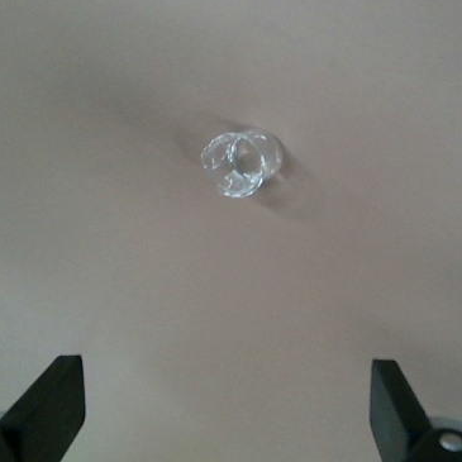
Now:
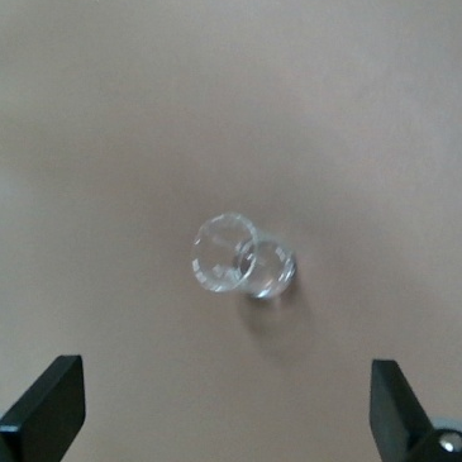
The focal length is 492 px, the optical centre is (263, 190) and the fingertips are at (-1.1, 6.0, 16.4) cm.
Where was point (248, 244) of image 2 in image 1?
[237, 146]
